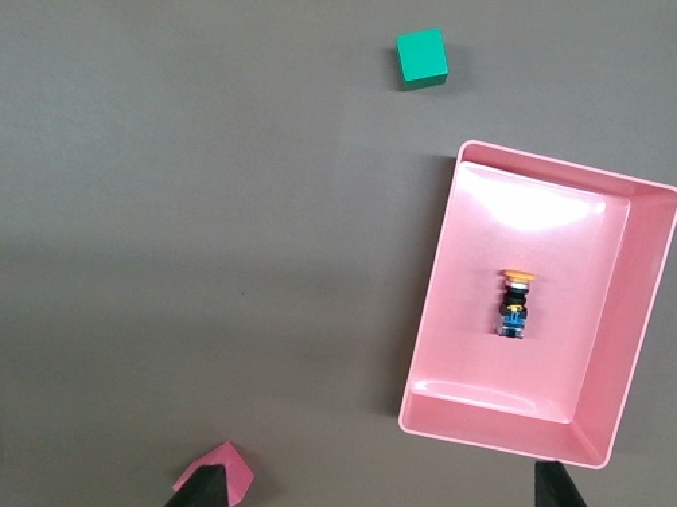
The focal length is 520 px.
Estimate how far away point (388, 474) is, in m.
0.68
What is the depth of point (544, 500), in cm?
13.7
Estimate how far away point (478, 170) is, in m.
0.63
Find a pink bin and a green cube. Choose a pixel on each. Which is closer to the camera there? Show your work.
Pink bin: pixel (543, 393), depth ≈ 67.2 cm
Green cube: pixel (420, 49), depth ≈ 56.4 cm
Compare the depths: 56.4 < 67.2
Answer: green cube
